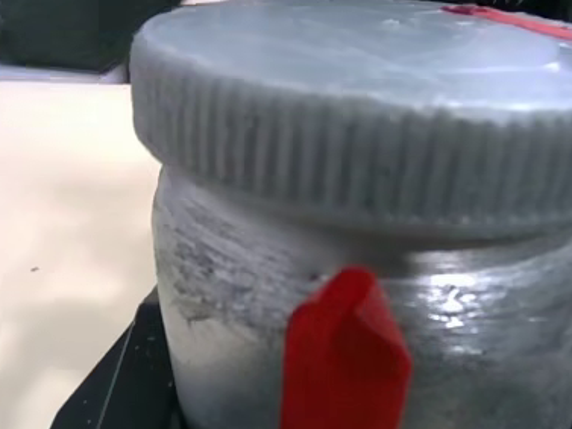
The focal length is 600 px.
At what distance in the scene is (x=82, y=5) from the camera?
0.084 m

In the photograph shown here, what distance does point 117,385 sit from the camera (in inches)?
2.56

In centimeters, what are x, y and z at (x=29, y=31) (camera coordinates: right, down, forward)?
(-3.4, -2.4, 8.0)

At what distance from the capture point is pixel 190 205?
0.188 feet

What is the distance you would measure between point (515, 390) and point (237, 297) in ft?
0.090

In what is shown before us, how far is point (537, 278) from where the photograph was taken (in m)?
0.055

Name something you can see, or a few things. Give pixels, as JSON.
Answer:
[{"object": "silvery jar", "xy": [413, 384]}]

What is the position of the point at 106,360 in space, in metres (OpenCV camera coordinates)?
(-0.021, 0.017, 0.069)

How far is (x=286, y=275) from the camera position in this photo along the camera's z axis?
2.14 inches

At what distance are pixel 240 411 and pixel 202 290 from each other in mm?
12

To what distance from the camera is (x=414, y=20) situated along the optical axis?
7.0 centimetres

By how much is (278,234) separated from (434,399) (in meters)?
0.021

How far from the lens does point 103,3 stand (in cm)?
8.8

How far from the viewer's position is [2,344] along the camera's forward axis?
1.047 ft
